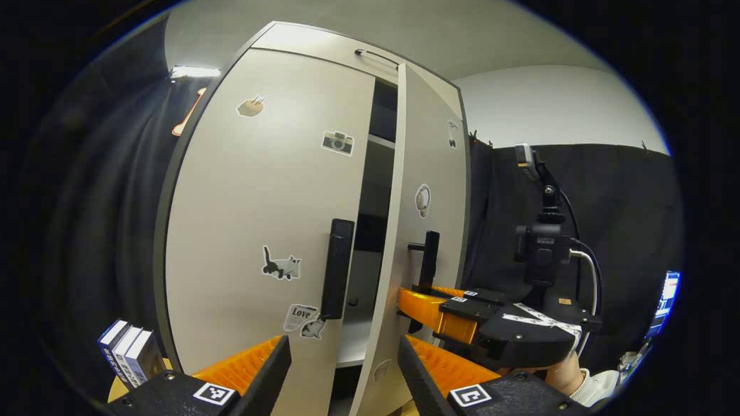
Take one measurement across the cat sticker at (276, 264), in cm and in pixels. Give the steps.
Physical span ~ 4.8 cm
Edges: (264, 260), (299, 272)
Apparent span = sqrt((299 - 264)**2 + (272 - 260)**2) = 37 px
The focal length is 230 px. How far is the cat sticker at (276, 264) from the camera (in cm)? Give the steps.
Distance from the camera = focal length * physical span / apparent span = 230 * 4.8 / 37 = 29.8 cm
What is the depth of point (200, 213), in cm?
23.0
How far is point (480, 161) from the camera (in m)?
1.102
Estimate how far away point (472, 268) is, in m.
1.082
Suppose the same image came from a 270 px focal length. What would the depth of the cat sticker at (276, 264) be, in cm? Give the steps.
Distance from the camera = focal length * physical span / apparent span = 270 * 4.8 / 37 = 35.0 cm
